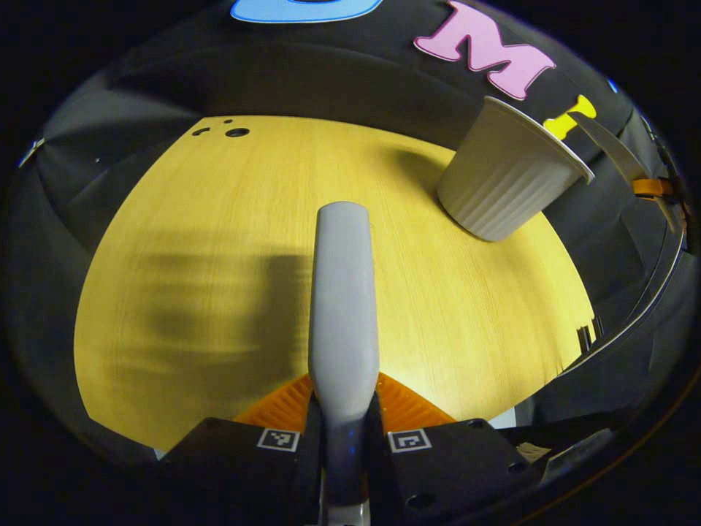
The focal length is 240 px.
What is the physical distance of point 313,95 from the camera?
0.426 m

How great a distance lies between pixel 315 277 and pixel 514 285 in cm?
38.5

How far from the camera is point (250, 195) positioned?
30.5 centimetres

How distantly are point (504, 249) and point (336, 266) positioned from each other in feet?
1.363

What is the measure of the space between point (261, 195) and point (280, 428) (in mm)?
321

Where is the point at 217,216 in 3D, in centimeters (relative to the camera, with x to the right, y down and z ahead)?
(-17.8, -7.1, 27.1)

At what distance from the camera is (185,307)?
0.650 ft

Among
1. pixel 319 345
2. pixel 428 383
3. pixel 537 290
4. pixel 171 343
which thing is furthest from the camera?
pixel 537 290

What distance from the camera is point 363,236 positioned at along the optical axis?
14.2 centimetres

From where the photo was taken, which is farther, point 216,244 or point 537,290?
point 537,290

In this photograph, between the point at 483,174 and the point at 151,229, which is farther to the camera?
the point at 483,174

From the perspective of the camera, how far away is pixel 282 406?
3.65 inches

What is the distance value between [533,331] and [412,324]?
0.258 m

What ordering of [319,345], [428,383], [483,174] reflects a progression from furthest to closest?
1. [483,174]
2. [428,383]
3. [319,345]

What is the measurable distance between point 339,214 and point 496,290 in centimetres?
31.7

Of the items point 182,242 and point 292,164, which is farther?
point 292,164

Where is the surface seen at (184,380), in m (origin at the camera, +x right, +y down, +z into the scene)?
(-0.161, 0.130, 0.156)

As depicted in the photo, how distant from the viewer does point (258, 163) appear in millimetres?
350

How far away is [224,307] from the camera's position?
21.2cm

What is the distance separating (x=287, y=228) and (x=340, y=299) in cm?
19.9

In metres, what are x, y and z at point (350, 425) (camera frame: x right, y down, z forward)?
(0.000, 0.090, 0.088)

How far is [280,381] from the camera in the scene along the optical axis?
7.35 inches

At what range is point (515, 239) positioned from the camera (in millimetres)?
428
